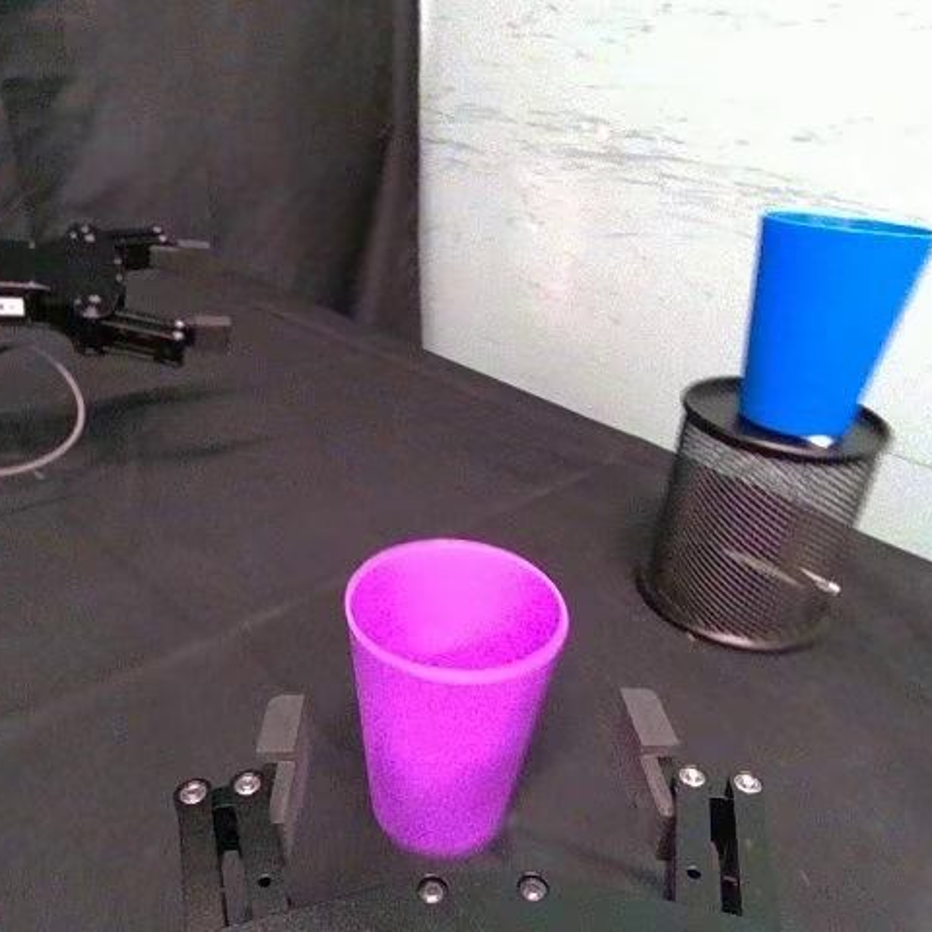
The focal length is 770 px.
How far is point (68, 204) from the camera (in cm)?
78.9
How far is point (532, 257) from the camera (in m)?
0.930
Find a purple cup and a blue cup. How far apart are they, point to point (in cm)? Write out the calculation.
Purple cup: at (453, 701), depth ≈ 19.0 cm
Blue cup: at (828, 327), depth ≈ 28.6 cm
Gap across the image ≈ 18.4 cm
Depth gap = 28.6 − 19.0 = 9.6 cm
Straight-line distance = √(gap across the image² + depth gap²) = √(18.4² + 9.6²) = 20.8 cm
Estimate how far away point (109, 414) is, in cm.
52.3
